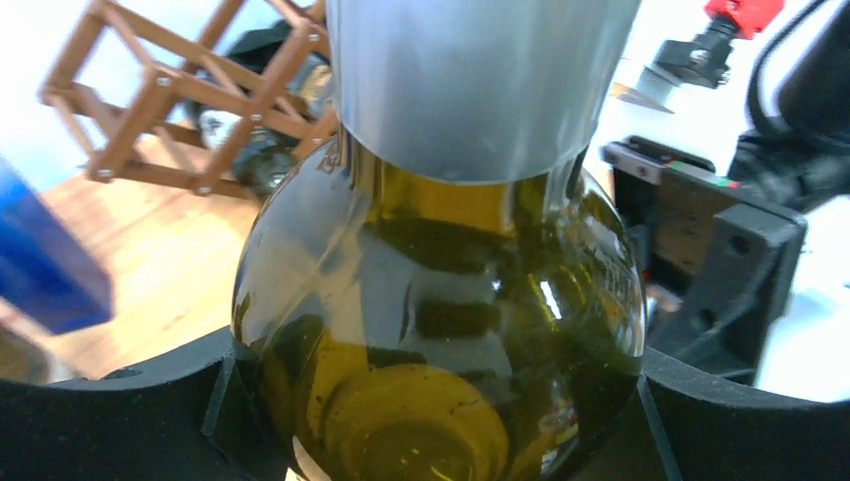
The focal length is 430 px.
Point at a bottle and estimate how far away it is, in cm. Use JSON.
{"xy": [441, 311], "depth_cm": 6.3}
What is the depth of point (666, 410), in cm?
6.7
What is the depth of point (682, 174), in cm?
18.8
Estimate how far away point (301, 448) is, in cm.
7.4
